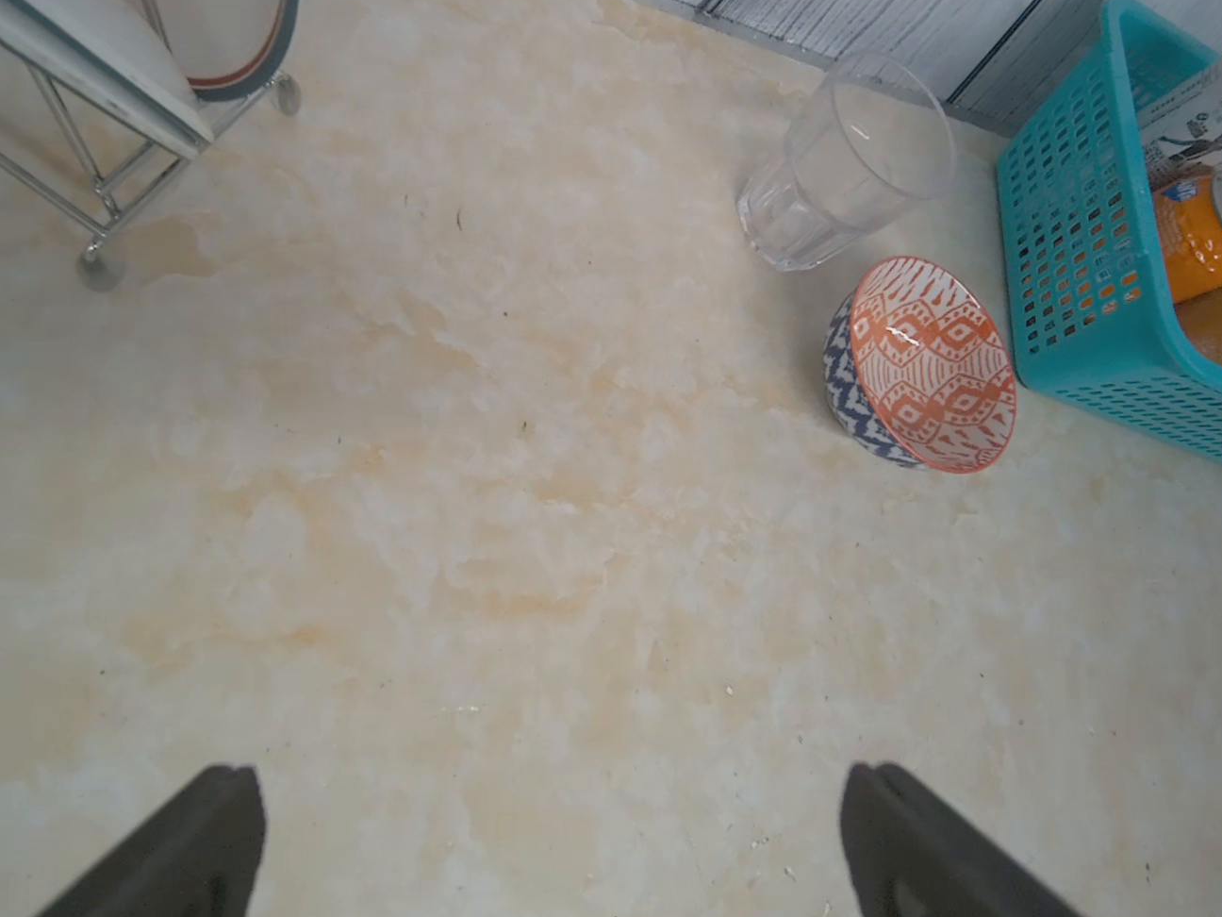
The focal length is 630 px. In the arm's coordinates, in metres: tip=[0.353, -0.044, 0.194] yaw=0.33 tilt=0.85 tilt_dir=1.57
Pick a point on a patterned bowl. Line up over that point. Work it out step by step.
Patterned bowl: at (917, 356)
Spot straight below the gripper: (378, 695)
Error right in the image ≈ 0.294 m
Error up in the image ≈ 0.167 m
Image right, in the arm's axes = (cos(yaw), sin(yaw)) = (cos(0.33), sin(0.33)) = (0.946, 0.324)
Image up, in the arm's axes = (-sin(yaw), cos(yaw)) = (-0.324, 0.946)
Move = error right × image right + error up × image up = 0.294 × (0.946, 0.324) + 0.167 × (-0.324, 0.946) = (0.224, 0.253) m
Goal = tip + move = (0.353, -0.044) + (0.224, 0.253) = (0.577, 0.209) m
Length of the move = √(0.224² + 0.253²) = 0.338 m
Lined up to begin with (within 0.02 m)? 0.338 ≥ 0.02, so no
